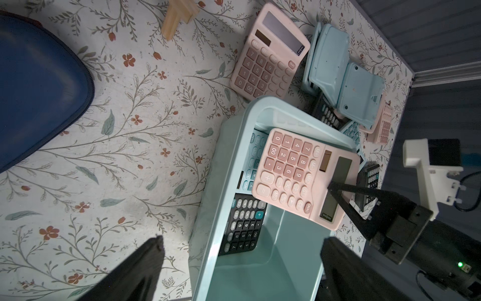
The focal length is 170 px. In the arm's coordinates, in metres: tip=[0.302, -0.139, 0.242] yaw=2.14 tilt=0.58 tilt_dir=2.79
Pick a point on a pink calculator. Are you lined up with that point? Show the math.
Pink calculator: pixel (299, 176)
Where the gripper would land: (180, 165)
Error right in the image ≈ 0.165 m
Error up in the image ≈ -0.013 m
Image right, in the arm's axes = (cos(yaw), sin(yaw)) = (cos(2.14), sin(2.14)) = (-0.539, 0.842)
Image up, in the arm's axes = (-sin(yaw), cos(yaw)) = (-0.842, -0.539)
Move = error right × image right + error up × image up = 0.165 × (-0.539, 0.842) + (-0.013) × (-0.842, -0.539) = (-0.078, 0.146) m
New position = tip + move = (0.302, -0.139) + (-0.078, 0.146) = (0.224, 0.007) m
Length of the move = √((-0.078)² + 0.146²) = 0.166 m
Lined up (within 0.02 m)? 0.166 ≥ 0.02, so no
